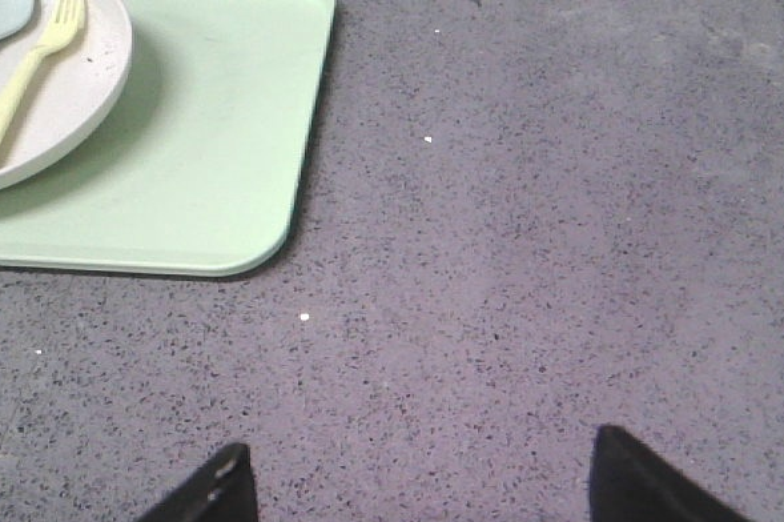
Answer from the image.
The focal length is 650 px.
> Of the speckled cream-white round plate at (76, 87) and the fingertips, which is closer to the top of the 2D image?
the speckled cream-white round plate at (76, 87)
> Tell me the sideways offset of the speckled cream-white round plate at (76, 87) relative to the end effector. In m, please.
0.22 metres to the left
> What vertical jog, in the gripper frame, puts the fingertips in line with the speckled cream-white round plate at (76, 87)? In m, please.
0.05 metres up
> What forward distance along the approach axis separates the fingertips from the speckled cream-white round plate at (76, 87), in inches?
~13 inches
